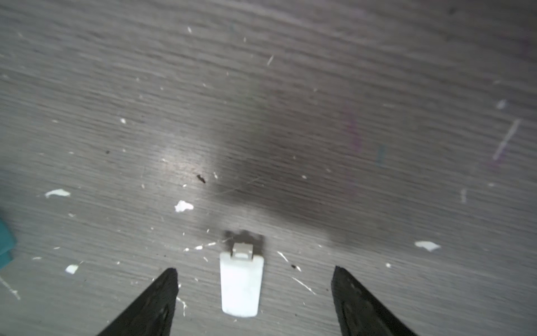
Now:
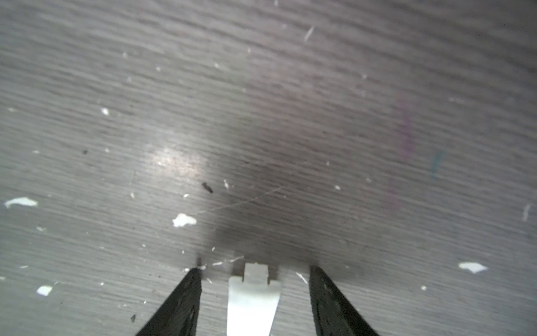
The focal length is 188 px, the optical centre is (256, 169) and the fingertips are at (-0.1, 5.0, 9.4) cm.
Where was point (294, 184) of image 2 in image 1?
[269, 174]
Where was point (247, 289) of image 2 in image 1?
[235, 266]
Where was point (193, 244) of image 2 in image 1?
[191, 226]
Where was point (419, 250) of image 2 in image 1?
[379, 230]
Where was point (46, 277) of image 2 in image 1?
[73, 257]
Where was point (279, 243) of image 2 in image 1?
[261, 225]
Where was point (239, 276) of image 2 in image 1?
[228, 253]
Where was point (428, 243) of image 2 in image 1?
[386, 224]
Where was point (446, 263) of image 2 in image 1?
[404, 242]
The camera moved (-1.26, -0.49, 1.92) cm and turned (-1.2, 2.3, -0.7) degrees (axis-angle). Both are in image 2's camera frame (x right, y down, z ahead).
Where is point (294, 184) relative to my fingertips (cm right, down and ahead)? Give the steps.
Same point in image 1: (269, 174)
Lens distortion: small
Without the rotation = (269, 174) rotated by (1.2, -2.3, 0.7) degrees = (261, 170)
Shift in x = 261 - 294 = -33 px
Pixels from centre = 261 - 256 = 5 px
Depth = (focal length * move right - pixels from centre * move ahead) / shift = (188 * (-1.26) - 5 * 1.92) / (-33) = (-236.88 - 9.6) / (-33) = -246.48 / (-33) = 7.5 cm
Right of the camera = (x - centre x) * depth / focal length = (294 - 256) * 7.5 / 188 = 1.5 cm
Down from the camera = (y - centre y) * depth / focal length = (184 - 169) * 7.5 / 188 = 0.6 cm
From the fingertips = (right, down, depth) - fingertips = (1.5, 0.6, 7.5) - (-0.1, 5.0, 9.4) = (1.6, -4.4, -1.9) cm
Would closing now pinch that exact spot? no
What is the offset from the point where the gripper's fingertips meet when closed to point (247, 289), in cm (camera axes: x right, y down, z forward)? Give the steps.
Same point in image 1: (235, 266)
Lens distortion: small
Without the rotation = (235, 266) rotated by (1.2, -2.3, 0.7) degrees = (226, 261)
Shift in y = 261 - 289 = -28 px
Pixels from centre = 261 - 169 = 92 px
Depth = (focal length * move down - pixels from centre * move ahead) / shift = (188 * (-0.49) - 92 * 1.92) / (-28) = (-92.12 - 176.64) / (-28) = -268.76 / (-28) = 9.6 cm
Right of the camera: about -0.4 cm
Down from the camera: about 5.7 cm
From the fingertips = (right, down, depth) - fingertips = (-0.4, 5.7, 9.6) - (-0.1, 5.0, 9.4) = (-0.3, 0.7, 0.2) cm
Would closing now pinch that exact spot? yes
